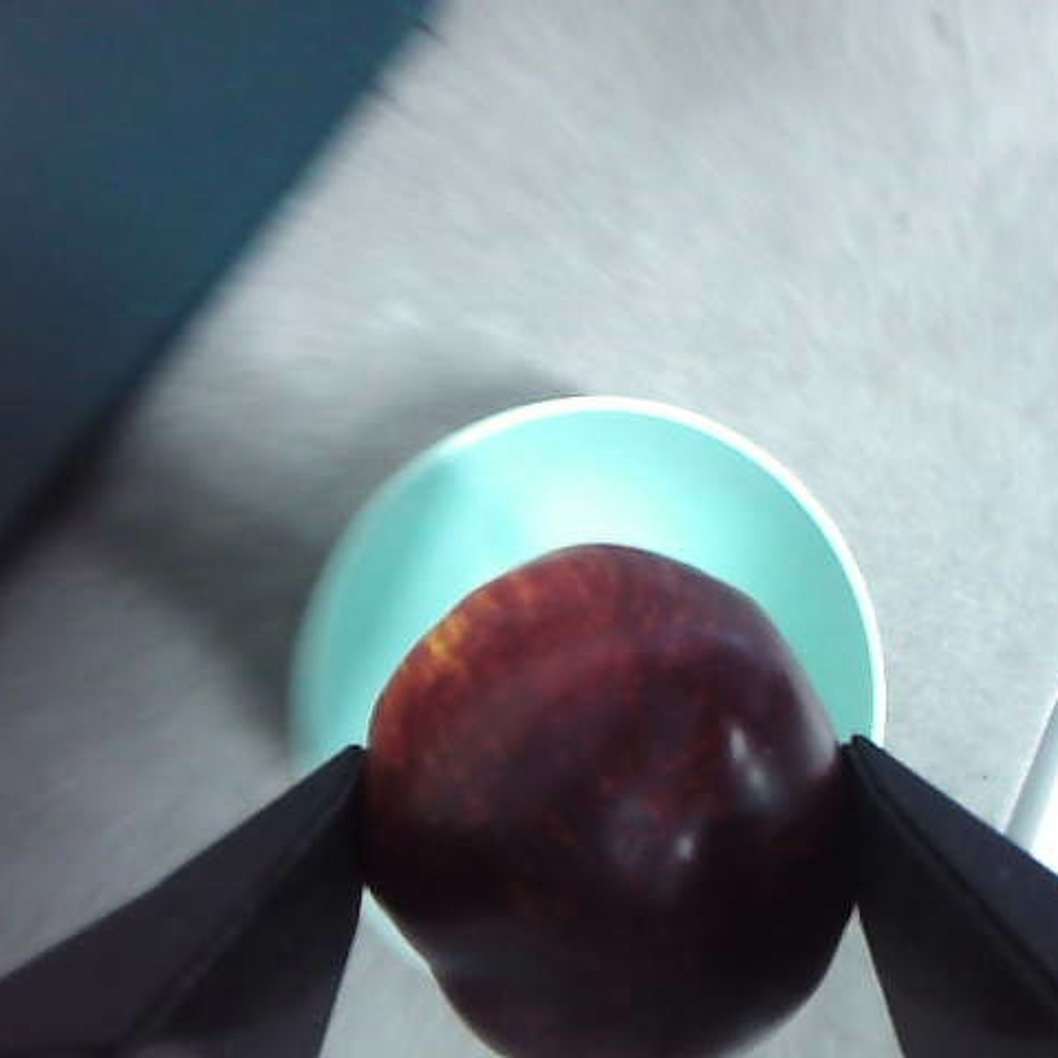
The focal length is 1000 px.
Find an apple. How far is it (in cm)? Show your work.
Pixel: (607, 783)
Edge pixels: (366, 801), (847, 801)
Apparent size = 847 - 366 = 481 px
True size ~ 5.2 cm
Distance = focal length * true size / apparent size = 1000 * 5.2 / 481 = 10.8 cm
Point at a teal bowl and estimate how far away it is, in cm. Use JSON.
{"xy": [547, 474], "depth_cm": 24.8}
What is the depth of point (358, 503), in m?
0.26
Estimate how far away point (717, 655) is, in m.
0.11
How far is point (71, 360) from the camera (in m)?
0.24
